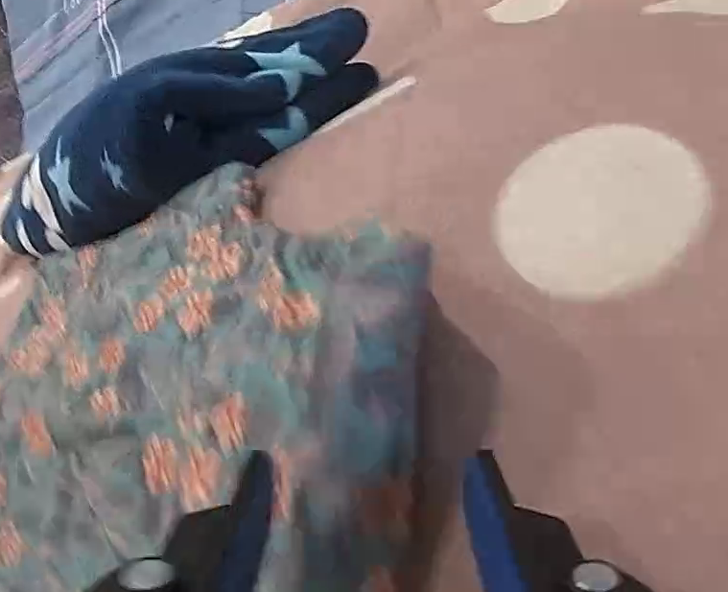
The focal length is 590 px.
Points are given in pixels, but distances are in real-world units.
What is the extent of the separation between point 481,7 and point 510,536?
447 millimetres

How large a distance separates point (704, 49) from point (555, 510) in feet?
0.594

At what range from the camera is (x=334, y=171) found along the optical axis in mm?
253

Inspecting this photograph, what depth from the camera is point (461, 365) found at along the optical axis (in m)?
0.159

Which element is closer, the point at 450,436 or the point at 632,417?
the point at 632,417

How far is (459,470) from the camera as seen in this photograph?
0.461 feet

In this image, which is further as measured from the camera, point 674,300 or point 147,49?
point 147,49

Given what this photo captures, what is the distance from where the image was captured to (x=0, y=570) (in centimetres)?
20.5

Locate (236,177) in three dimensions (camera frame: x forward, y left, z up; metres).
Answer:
(0.270, 0.060, 0.056)

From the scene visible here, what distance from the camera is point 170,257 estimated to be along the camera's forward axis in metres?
0.271

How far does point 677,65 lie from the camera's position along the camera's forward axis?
7.38 inches

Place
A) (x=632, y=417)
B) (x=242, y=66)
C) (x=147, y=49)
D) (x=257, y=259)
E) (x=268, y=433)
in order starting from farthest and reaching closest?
1. (x=147, y=49)
2. (x=242, y=66)
3. (x=257, y=259)
4. (x=268, y=433)
5. (x=632, y=417)

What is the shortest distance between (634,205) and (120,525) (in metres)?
0.202

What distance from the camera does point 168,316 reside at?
24.8 centimetres

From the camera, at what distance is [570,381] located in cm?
14.0

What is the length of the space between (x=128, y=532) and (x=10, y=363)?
7.67 inches

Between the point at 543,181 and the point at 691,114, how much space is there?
0.057 meters

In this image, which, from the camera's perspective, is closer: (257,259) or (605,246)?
(605,246)

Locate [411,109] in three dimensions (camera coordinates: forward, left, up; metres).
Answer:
(0.258, -0.022, 0.085)

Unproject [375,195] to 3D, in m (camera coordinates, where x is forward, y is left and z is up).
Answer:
(0.222, -0.004, 0.038)

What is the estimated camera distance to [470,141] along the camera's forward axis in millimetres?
215

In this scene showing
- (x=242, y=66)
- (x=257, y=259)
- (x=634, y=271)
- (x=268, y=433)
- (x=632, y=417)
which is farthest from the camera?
(x=242, y=66)

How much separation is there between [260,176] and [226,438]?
15.4cm
